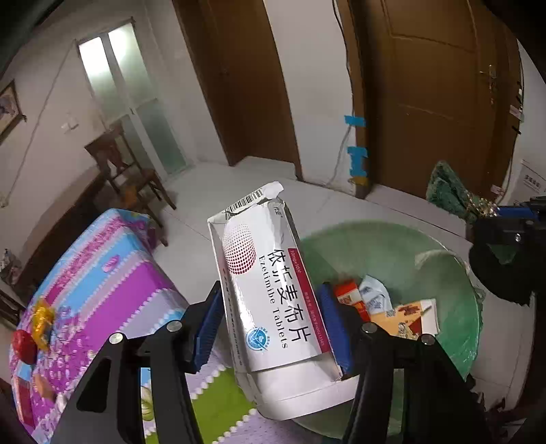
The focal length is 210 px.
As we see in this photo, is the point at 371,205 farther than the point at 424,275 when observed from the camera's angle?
Yes

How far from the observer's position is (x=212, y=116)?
1630mm

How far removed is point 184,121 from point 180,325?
246.9cm

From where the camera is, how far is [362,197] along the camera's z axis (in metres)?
1.26

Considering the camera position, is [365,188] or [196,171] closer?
[365,188]

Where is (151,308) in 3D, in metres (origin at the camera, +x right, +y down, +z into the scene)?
(-0.144, 0.089, 0.208)

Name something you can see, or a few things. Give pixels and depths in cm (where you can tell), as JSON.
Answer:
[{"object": "red ball", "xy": [24, 345]}, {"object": "gold wrapper", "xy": [43, 323]}, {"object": "bin", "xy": [457, 307]}, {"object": "white medicine box", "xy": [273, 283], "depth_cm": 10.1}]

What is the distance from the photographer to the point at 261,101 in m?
1.45

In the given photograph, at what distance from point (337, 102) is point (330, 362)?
3.850 feet

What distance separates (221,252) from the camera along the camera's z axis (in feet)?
0.40

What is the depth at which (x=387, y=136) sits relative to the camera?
1.04 m

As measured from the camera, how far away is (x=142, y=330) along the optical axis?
0.619ft

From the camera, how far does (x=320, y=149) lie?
47.95 inches

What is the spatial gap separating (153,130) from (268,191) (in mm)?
2370

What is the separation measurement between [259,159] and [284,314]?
2.00m

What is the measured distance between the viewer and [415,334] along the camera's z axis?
0.20 metres

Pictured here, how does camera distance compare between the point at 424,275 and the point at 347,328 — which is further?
the point at 424,275

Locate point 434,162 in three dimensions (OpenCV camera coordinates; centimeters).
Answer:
(96.3, -41.9, 92.9)
